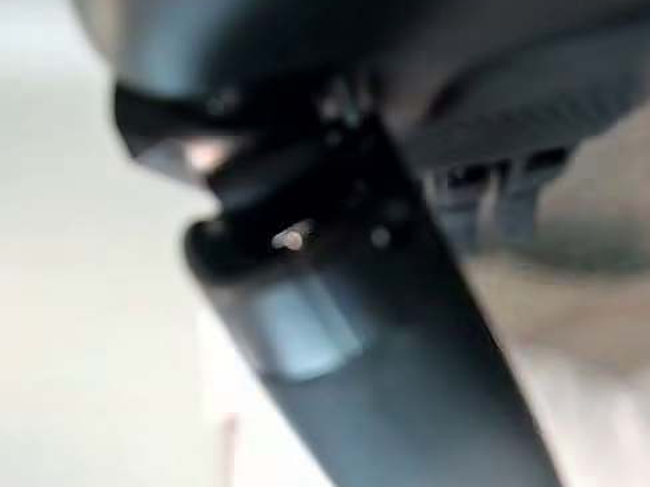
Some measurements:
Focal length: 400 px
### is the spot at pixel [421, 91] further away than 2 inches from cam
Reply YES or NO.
YES

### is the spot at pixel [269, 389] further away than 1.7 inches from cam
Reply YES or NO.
YES

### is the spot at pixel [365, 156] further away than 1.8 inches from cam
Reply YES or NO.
YES

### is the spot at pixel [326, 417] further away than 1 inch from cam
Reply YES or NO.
YES

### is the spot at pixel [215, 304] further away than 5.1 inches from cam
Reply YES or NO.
NO

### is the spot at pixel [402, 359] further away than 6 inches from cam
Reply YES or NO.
NO

